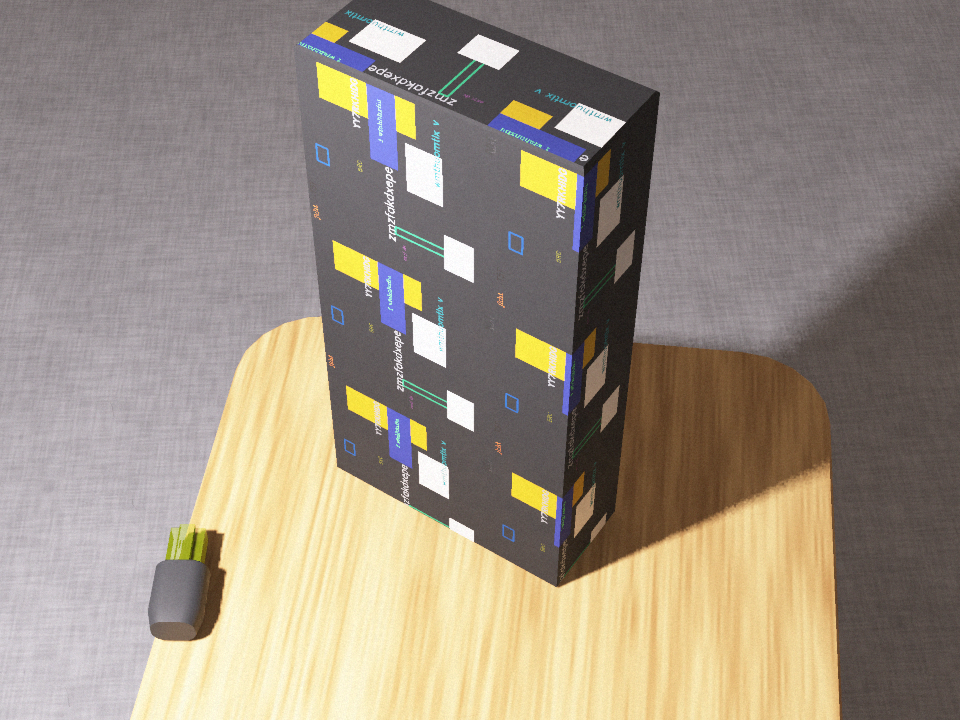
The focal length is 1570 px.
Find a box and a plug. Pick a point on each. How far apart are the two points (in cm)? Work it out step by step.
Box: at (476, 269), depth ≈ 43.6 cm
Plug: at (180, 586), depth ≈ 50.4 cm
Difference in the image plane ≈ 13.6 cm
Depth difference = 50.4 - 43.6 = 6.8 cm
Straight-line distance = sqrt(difference in the image plane^2 + depth difference^2) = sqrt(13.6^2 + 6.8^2) = 15.2 cm
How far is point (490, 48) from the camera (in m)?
0.419
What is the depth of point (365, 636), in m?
0.507
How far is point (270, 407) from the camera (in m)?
0.573
